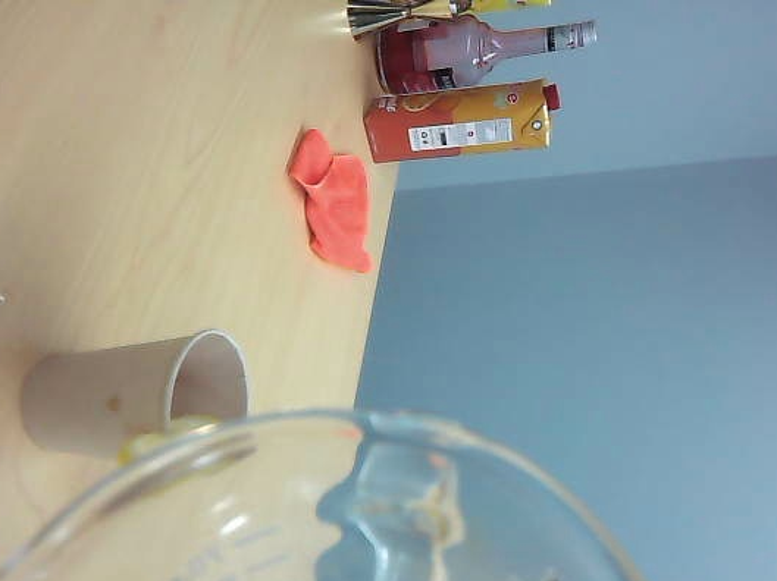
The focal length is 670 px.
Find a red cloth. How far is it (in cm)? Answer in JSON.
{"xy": [332, 198], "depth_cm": 69.0}
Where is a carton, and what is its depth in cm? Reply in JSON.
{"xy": [460, 121], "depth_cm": 83.5}
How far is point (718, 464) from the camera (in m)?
1.633
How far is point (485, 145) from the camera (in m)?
0.851
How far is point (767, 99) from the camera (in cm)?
207.2
